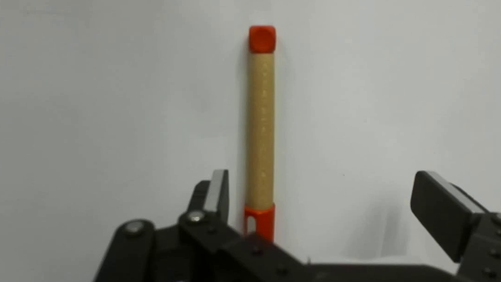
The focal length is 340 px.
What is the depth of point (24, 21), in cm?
14.9
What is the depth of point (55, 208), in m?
0.177
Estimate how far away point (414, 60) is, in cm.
15.7
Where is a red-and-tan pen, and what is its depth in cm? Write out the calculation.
Pixel: (259, 209)
Edges: (248, 133), (273, 133)
Size in the image = 273 − 248 = 25 px
Physical size ≈ 1.2 cm
Depth = focal length × physical size / size in the image = 340 × 1.2 / 25 = 16.3 cm
